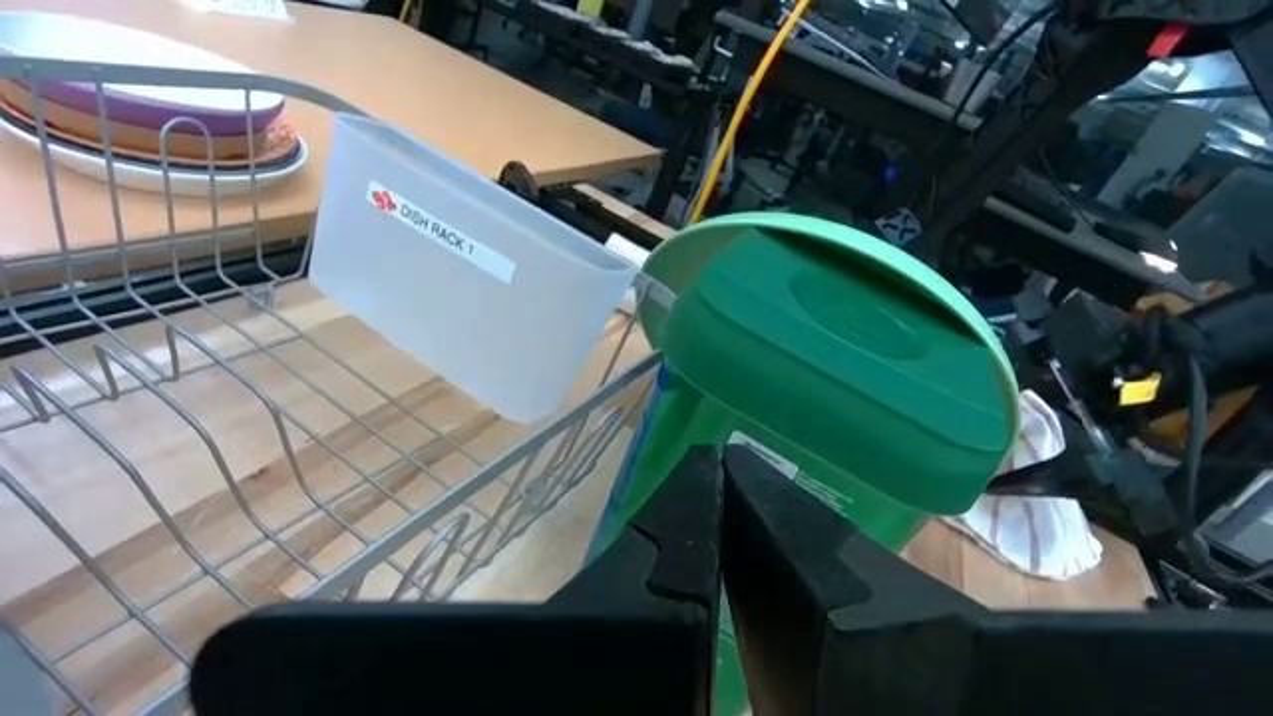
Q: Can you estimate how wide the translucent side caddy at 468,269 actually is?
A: Close to 0.117 m.
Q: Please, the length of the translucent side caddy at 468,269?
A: Best guess, 0.188 m.
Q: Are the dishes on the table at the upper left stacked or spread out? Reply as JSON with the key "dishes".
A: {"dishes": "stacked"}
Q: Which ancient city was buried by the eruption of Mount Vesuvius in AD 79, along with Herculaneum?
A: Pompeii was buried by that eruption.
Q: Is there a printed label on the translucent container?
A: Yes, the translucent container has a printed label on it.
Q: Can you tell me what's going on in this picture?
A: A black gripper is in front of a green container beside a wire dish rack with a translucent bin on it, with dishes on a table and a cluttered workspace behind.
